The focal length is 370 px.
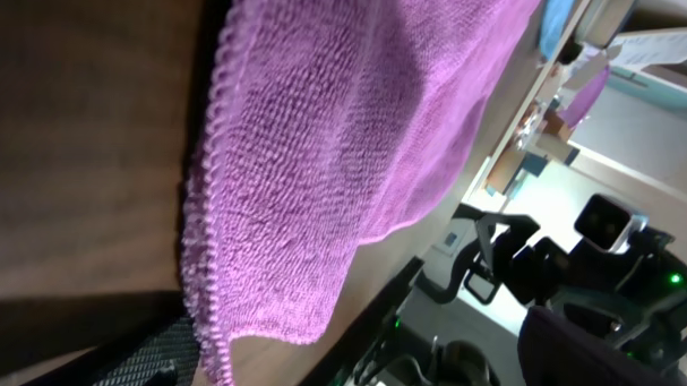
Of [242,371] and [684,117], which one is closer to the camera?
[242,371]

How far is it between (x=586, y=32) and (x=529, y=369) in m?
1.378

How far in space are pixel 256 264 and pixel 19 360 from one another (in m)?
0.046

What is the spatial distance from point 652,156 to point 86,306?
3.672 meters

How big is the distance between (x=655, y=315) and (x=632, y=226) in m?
0.091

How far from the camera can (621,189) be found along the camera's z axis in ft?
9.581

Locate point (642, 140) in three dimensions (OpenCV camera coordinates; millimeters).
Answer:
(2349, -410, 2795)

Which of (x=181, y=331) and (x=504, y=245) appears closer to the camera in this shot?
(x=181, y=331)

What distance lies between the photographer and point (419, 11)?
11.4 centimetres

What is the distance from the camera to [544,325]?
8.1 centimetres

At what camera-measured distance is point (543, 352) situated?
0.081 meters

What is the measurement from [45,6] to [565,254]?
40.7 centimetres

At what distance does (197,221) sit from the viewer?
7.4 cm

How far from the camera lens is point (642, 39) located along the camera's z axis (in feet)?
3.901

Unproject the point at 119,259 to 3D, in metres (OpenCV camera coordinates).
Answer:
(-0.041, 0.012, 0.068)

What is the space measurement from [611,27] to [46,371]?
1451mm

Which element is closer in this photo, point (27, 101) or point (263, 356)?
point (27, 101)

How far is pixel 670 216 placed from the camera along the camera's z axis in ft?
9.171

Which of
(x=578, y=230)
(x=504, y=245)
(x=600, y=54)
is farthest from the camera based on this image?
(x=600, y=54)

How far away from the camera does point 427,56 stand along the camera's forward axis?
0.129 m

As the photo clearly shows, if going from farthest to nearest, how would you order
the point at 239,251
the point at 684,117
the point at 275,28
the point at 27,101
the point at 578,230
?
1. the point at 684,117
2. the point at 578,230
3. the point at 239,251
4. the point at 275,28
5. the point at 27,101

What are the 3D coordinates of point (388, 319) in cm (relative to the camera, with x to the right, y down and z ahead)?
(5.7, 15.8, 45.7)

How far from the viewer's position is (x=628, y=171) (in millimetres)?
2866
